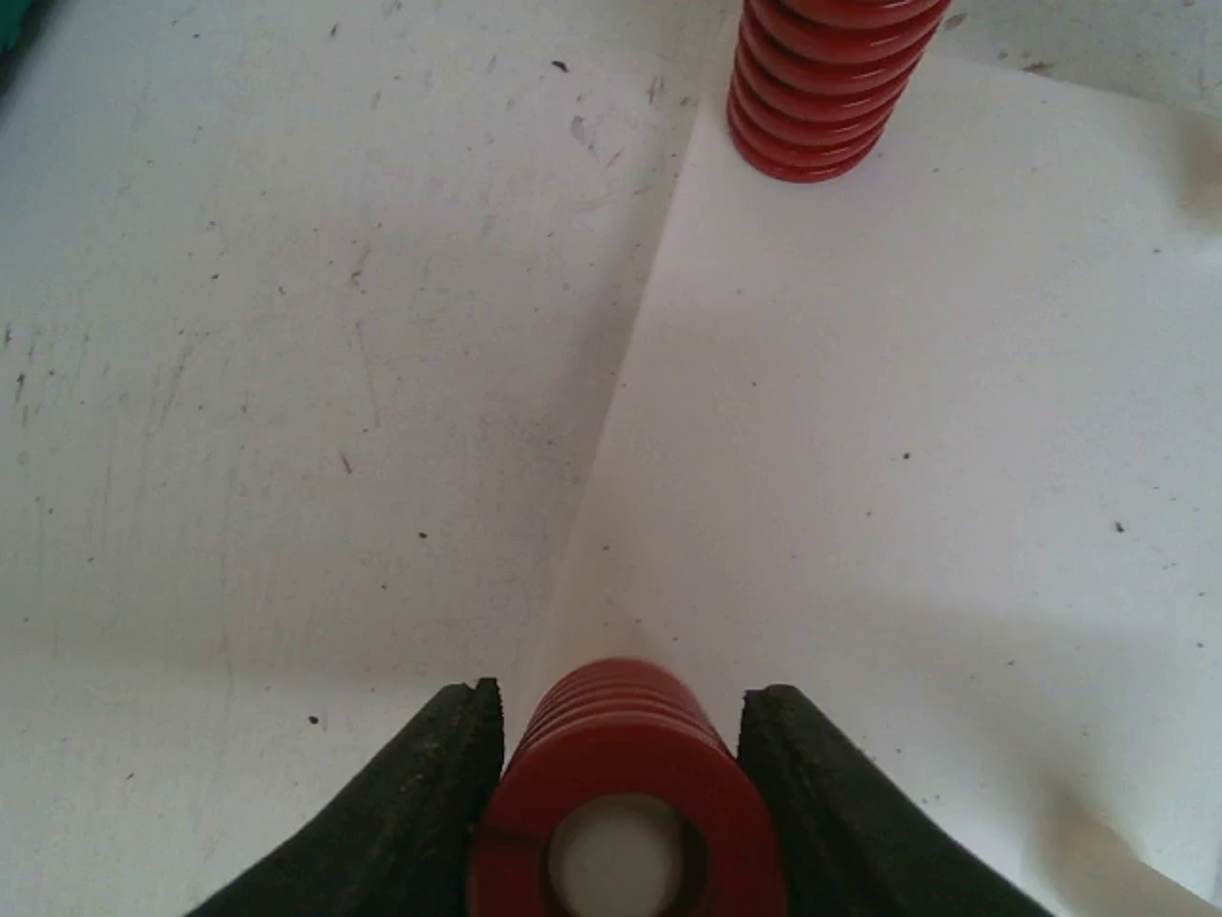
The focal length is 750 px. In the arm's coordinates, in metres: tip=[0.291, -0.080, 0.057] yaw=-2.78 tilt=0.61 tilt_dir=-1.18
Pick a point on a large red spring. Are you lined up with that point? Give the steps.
Large red spring: pixel (631, 774)
Going straight down, the gripper lands at: (628, 729)
Gap right in the image: about 0.001 m
Gap up in the image: about 0.000 m
Image right, in the arm's axes = (cos(yaw), sin(yaw)) = (cos(-2.78), sin(-2.78)) = (-0.935, -0.354)
Image up, in the arm's axes = (-sin(yaw), cos(yaw)) = (0.354, -0.935)
Move = gap right * image right + gap up * image up = 0.001 * (-0.935, -0.354) + 0.000 * (0.354, -0.935) = (-0.001, 0.000) m
Goal = tip + move = (0.291, -0.080) + (-0.001, 0.000) = (0.290, -0.080) m
Distance to move = sqrt((-0.001)^2 + 0.000^2) = 0.001 m
Lined up (within 0.02 m)? 0.001 < 0.02, so yes
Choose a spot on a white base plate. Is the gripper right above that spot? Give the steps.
White base plate: pixel (919, 478)
Going straight down, the gripper lands at: (628, 729)
Gap right in the image: about 0.051 m
Gap up in the image: about 0.037 m
Image right, in the arm's axes = (cos(yaw), sin(yaw)) = (cos(-2.78), sin(-2.78)) = (-0.935, -0.354)
Image up, in the arm's axes = (-sin(yaw), cos(yaw)) = (0.354, -0.935)
Move = gap right * image right + gap up * image up = 0.051 * (-0.935, -0.354) + 0.037 * (0.354, -0.935) = (-0.035, -0.053) m
Goal = tip + move = (0.291, -0.080) + (-0.035, -0.053) = (0.256, -0.133) m
Distance to move = sqrt((-0.035)^2 + (-0.053)^2) = 0.064 m
Lined up (within 0.02 m)? 0.064 >= 0.02, so no
